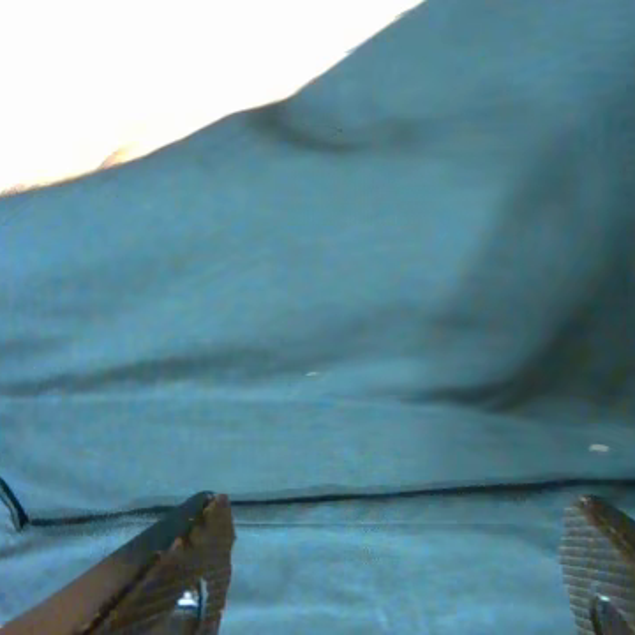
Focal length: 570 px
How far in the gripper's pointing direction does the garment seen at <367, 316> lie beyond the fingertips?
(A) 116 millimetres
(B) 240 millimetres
(A)
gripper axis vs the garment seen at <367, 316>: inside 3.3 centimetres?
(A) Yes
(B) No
(A)
